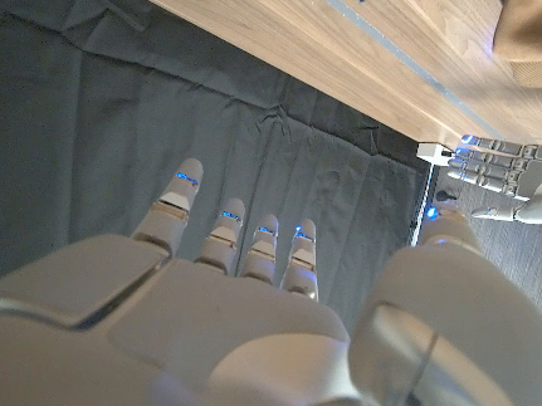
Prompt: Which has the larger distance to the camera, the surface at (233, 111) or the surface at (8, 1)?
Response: the surface at (233, 111)

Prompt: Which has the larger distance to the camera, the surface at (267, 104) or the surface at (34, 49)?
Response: the surface at (267, 104)

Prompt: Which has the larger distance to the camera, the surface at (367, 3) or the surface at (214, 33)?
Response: the surface at (214, 33)

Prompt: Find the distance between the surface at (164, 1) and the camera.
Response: 47.9 centimeters

